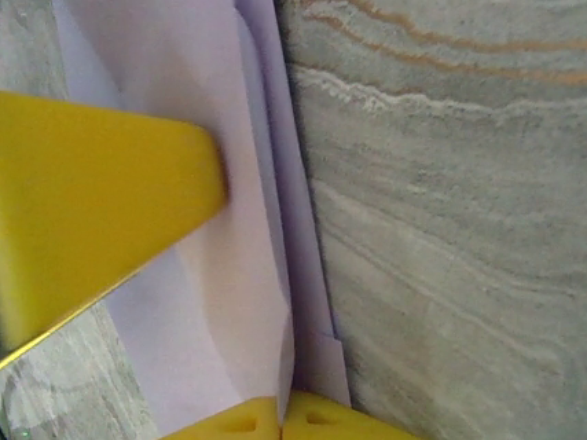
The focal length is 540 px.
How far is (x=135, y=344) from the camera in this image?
146 millimetres

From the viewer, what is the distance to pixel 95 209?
0.07 meters

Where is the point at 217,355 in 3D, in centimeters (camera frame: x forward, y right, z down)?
(11.4, -1.6, 2.9)

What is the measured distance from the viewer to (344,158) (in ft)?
0.25

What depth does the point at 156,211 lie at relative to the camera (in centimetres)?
8.0

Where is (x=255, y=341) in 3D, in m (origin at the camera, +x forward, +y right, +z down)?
(0.100, -0.007, 0.023)

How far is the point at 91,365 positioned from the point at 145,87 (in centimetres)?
11.4

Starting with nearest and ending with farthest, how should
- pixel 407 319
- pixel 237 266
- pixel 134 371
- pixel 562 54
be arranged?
1. pixel 562 54
2. pixel 407 319
3. pixel 237 266
4. pixel 134 371

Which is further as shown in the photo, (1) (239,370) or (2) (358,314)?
(1) (239,370)

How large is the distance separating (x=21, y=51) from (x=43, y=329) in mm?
148

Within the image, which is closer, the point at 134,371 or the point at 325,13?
the point at 325,13

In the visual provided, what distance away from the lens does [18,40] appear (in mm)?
182

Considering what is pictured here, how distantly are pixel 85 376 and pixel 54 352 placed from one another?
0.04 metres

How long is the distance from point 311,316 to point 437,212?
0.03 metres

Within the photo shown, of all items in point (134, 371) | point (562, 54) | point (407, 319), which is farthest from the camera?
point (134, 371)

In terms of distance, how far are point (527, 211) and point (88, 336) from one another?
16.1 centimetres

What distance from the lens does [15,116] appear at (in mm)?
68

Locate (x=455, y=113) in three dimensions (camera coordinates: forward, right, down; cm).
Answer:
(6.3, 1.9, -1.2)

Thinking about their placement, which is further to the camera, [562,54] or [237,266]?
[237,266]

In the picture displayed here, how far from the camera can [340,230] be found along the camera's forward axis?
0.08 meters

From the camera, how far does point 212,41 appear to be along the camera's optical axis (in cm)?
9.1

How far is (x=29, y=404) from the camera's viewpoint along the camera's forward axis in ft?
0.92
